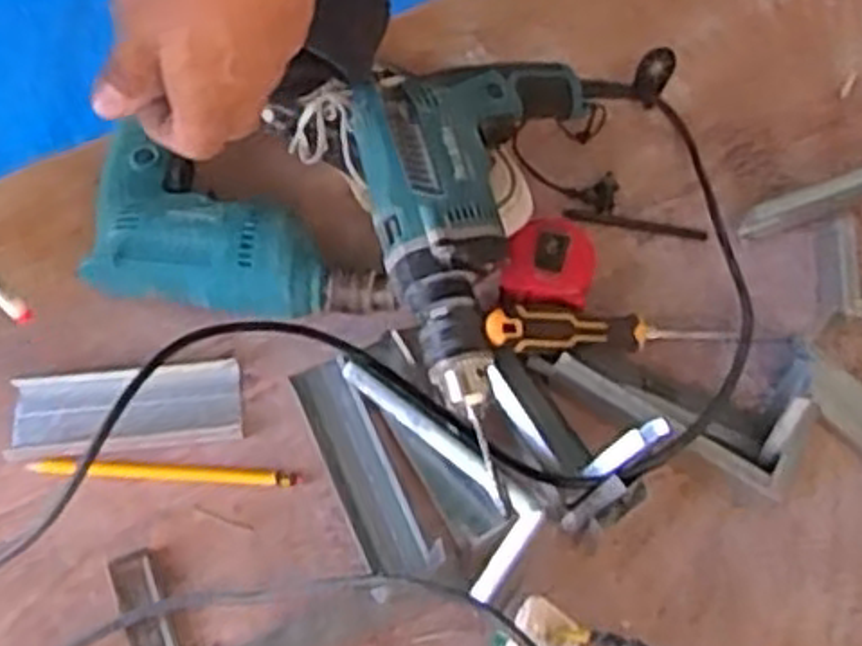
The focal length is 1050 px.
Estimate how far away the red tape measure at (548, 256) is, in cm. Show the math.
Edge pixels: (504, 264), (596, 263)
Real span across the line of sight ≈ 6.5 cm
Apparent span = √((596 - 504)² + (264 - 263)²) = 92 px
Distance from the camera = focal length · real span / apparent span = 1050 · 6.5 / 92 = 74.2 cm
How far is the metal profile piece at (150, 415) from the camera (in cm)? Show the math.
Edge pixels: (12, 421), (243, 398)
Real span across the line of sight ≈ 15.5 cm
Apparent span = √((243 - 12)² + (421 - 398)²) = 232 px
Distance from the camera = focal length · real span / apparent span = 1050 · 15.5 / 232 = 70.2 cm
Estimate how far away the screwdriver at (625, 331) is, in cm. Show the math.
Edge pixels: (484, 331), (736, 333)
Real span across the line of sight ≈ 17.3 cm
Apparent span = √((736 - 484)² + (333 - 331)²) = 252 px
Distance from the camera = focal length · real span / apparent span = 1050 · 17.3 / 252 = 72.1 cm
